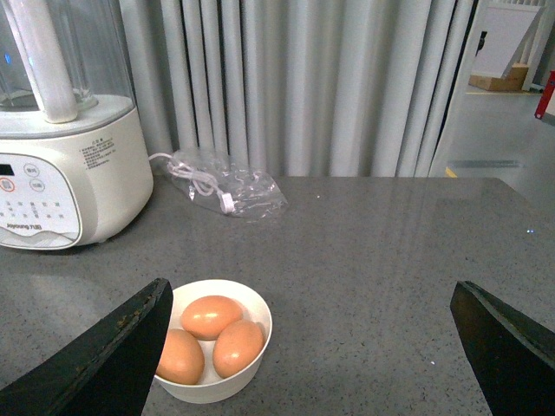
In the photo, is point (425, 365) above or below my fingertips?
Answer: below
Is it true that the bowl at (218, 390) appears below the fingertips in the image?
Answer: yes
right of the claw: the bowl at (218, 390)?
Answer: no
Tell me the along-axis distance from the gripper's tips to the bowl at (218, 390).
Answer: roughly 88 mm
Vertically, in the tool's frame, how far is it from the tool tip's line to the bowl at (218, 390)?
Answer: 188 mm down
